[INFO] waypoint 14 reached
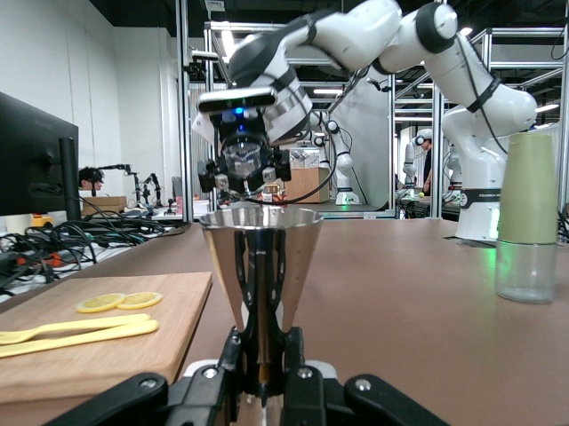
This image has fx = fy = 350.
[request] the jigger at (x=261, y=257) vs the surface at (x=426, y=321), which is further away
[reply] the surface at (x=426, y=321)
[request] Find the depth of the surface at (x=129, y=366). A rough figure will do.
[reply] approx. 287 mm
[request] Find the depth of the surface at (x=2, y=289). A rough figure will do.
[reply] approx. 543 mm
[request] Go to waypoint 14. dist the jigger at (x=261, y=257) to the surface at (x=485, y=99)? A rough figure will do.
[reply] approx. 758 mm
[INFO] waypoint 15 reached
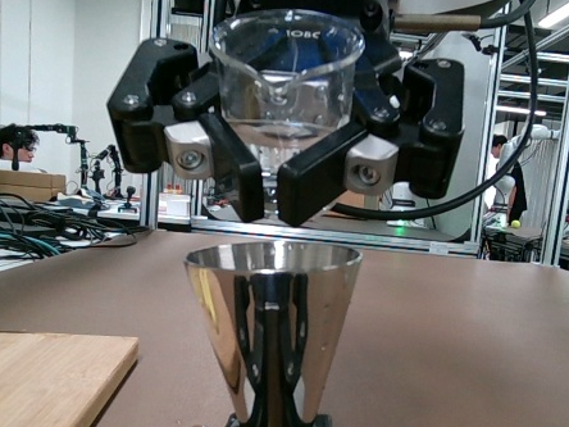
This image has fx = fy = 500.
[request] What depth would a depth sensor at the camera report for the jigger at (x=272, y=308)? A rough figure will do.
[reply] approx. 112 mm
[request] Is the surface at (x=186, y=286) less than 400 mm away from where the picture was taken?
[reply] no
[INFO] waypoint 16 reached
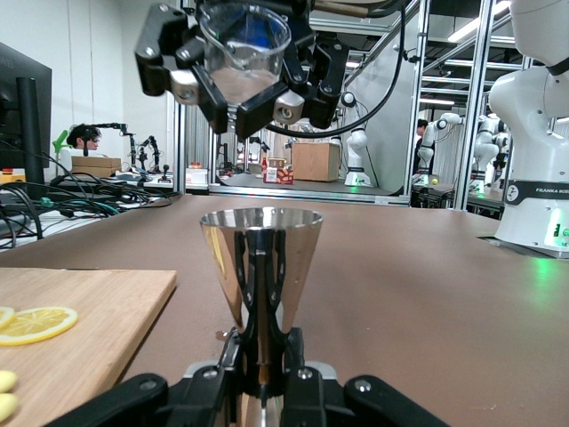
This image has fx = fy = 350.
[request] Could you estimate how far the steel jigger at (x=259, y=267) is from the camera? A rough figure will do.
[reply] approx. 117 mm
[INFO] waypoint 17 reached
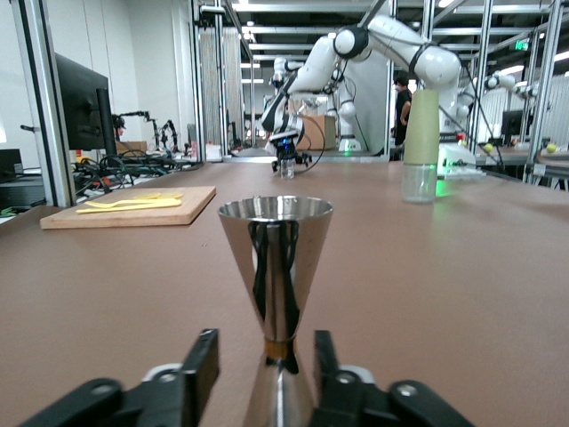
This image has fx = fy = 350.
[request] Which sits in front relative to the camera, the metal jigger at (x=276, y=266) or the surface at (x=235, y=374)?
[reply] the metal jigger at (x=276, y=266)
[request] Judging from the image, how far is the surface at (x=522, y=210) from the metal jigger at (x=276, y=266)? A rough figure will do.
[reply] approx. 694 mm
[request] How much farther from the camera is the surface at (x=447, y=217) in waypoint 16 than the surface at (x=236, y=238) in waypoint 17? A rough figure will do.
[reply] 1081 mm
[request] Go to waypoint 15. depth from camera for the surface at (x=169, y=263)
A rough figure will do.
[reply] approx. 919 mm
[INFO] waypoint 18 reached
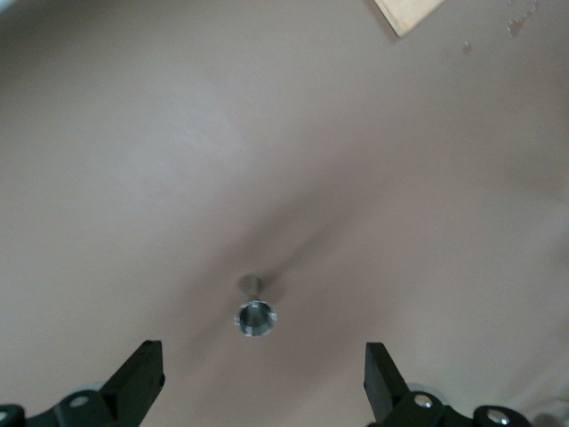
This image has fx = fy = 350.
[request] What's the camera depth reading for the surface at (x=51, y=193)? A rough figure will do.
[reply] approx. 455 mm
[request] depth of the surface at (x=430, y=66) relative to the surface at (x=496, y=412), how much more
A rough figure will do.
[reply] approx. 437 mm
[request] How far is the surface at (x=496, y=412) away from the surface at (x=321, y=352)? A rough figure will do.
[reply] approx. 512 mm
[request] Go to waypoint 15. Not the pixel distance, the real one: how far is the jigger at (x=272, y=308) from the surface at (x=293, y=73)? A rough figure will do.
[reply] approx. 107 mm
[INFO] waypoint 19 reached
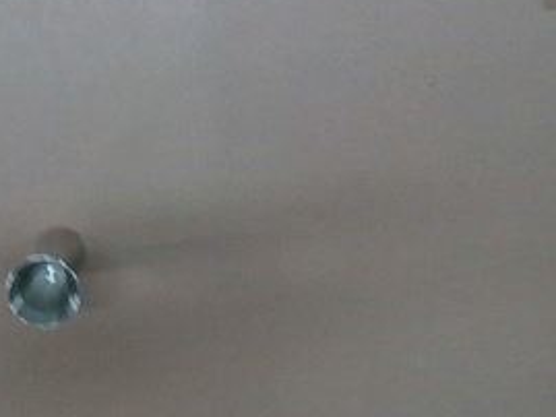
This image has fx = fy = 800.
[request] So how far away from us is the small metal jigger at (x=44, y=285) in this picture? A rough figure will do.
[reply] approx. 530 mm
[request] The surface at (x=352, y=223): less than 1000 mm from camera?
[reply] yes
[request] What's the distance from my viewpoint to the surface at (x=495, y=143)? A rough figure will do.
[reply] approx. 673 mm
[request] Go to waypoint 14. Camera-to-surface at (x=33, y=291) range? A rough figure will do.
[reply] approx. 552 mm
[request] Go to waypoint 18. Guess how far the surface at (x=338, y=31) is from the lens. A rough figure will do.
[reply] approx. 496 mm
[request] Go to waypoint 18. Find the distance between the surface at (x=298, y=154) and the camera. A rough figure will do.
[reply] approx. 514 mm
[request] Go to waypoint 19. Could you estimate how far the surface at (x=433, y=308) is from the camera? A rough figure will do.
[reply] approx. 692 mm
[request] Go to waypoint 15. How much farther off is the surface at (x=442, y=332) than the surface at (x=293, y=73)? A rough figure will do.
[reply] approx. 403 mm
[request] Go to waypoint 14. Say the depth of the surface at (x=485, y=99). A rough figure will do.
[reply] approx. 696 mm
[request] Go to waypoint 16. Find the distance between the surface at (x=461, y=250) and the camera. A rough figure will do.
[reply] approx. 712 mm
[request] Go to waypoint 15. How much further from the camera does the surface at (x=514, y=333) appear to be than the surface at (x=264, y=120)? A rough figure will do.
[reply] approx. 417 mm
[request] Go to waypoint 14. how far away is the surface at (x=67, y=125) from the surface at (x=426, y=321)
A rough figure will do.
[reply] approx. 1247 mm
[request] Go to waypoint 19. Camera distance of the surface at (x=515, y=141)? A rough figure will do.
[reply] approx. 675 mm
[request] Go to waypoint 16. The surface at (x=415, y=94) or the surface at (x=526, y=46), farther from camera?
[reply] the surface at (x=415, y=94)
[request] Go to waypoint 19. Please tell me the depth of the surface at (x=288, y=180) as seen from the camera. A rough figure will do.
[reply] approx. 648 mm
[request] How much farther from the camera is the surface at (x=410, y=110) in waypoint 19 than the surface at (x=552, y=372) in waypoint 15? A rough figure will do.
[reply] 182 mm
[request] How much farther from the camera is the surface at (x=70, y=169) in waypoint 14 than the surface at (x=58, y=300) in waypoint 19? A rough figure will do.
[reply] 531 mm
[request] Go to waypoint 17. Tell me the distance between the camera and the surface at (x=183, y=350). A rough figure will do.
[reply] approx. 238 mm
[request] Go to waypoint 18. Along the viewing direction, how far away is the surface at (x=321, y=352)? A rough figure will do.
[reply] approx. 578 mm
